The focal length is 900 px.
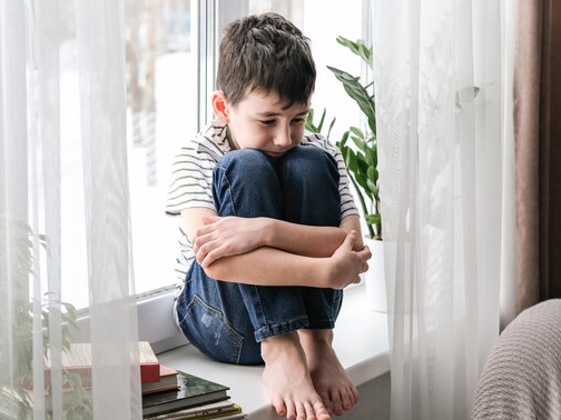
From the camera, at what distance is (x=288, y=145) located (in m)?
1.57

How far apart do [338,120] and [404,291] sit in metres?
0.79

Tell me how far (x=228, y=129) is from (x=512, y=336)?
2.10ft

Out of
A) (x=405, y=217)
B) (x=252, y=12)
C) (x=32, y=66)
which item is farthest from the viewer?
(x=252, y=12)

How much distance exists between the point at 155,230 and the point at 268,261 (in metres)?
0.49

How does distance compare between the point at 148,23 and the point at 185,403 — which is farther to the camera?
the point at 148,23

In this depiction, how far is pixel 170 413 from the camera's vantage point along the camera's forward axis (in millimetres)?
1360

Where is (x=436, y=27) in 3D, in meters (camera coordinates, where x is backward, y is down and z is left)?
(-1.68, -0.34, -0.29)

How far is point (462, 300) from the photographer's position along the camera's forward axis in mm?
1816

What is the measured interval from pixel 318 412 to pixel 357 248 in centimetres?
31

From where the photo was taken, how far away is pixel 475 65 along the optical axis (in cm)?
182

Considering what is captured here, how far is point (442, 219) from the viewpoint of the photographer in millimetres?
1723

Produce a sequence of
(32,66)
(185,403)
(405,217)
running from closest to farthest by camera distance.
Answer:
1. (32,66)
2. (185,403)
3. (405,217)

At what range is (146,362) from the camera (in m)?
1.39

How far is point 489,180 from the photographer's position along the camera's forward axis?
73.6 inches

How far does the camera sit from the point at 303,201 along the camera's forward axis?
61.9 inches

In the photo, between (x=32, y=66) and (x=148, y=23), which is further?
(x=148, y=23)

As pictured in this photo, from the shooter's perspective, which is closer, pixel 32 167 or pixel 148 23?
pixel 32 167

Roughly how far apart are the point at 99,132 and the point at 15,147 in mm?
112

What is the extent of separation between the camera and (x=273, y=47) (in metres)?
1.56

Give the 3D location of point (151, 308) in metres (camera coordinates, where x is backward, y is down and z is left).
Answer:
(-1.71, 0.19, 0.25)

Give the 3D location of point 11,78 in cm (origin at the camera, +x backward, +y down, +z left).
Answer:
(-101, -15, 30)

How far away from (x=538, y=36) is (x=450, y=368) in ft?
2.66
